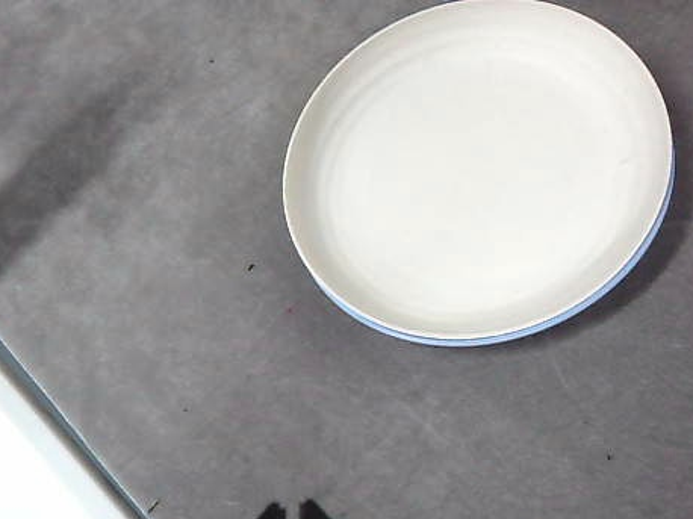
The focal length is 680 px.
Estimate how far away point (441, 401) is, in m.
0.361
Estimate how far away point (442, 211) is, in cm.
39.2
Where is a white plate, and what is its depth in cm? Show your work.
Position in the image: (481, 165)
Opposite edges: (283, 173), (674, 173)
Apparent span = 674 - 283 = 391 px
Real span ≈ 20.6 cm
Depth = focal length * real span / apparent span = 680 * 20.6 / 391 = 35.8 cm
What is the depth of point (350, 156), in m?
0.424
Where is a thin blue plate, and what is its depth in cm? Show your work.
Position in the image: (658, 205)
Opposite edges: (283, 173), (674, 173)
Apparent span = 674 - 283 = 391 px
Real span ≈ 20.6 cm
Depth = focal length * real span / apparent span = 680 * 20.6 / 391 = 35.8 cm
